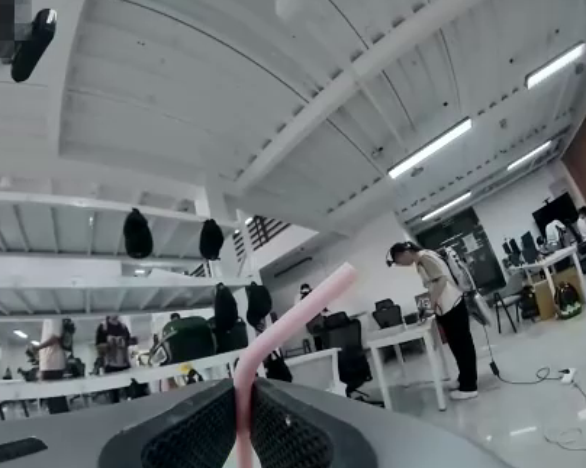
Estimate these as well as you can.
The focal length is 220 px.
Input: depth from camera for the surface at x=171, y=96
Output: approximately 1498 millimetres
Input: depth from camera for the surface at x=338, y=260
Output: approximately 5236 millimetres
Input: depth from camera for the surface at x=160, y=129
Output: approximately 1684 millimetres
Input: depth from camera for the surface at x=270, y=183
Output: approximately 3008 millimetres
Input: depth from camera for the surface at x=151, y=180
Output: approximately 1781 millimetres
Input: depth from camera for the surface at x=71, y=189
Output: approximately 1696 millimetres
